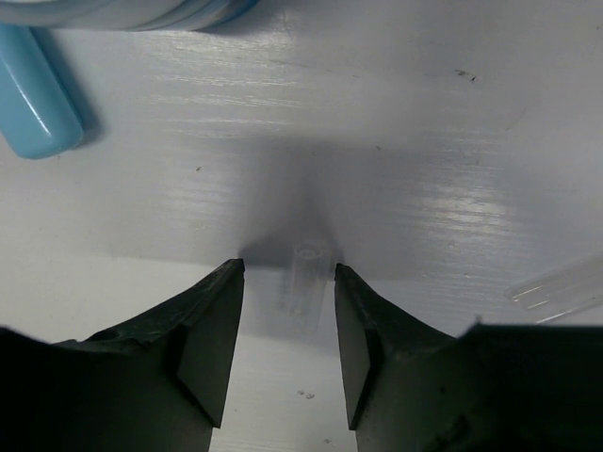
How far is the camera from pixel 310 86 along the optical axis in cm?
12.0

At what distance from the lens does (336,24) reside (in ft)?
0.36

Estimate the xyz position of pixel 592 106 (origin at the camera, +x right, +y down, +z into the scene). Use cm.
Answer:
(9.2, -3.9, 11.6)

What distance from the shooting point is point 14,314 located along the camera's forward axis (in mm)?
178

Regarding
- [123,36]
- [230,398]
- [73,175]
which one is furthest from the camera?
[230,398]

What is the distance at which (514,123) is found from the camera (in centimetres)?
12.0

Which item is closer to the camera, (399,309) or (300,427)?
(399,309)

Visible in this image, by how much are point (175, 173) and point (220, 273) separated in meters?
0.04

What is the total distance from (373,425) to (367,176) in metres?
0.09

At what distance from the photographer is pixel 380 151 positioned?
0.13m

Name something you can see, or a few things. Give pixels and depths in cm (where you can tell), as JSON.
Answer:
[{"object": "tabletop", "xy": [424, 141], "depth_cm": 12.5}, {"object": "small clear tube", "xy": [306, 281]}]

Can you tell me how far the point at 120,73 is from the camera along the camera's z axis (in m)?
0.12

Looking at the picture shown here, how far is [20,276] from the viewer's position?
0.546 feet

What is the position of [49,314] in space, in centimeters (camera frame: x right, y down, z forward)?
(-12.1, 4.1, 17.6)

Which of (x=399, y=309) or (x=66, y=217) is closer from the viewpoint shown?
(x=399, y=309)

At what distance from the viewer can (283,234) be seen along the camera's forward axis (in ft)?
0.48

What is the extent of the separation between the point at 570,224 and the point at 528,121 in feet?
0.15

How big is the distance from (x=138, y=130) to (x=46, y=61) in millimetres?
32
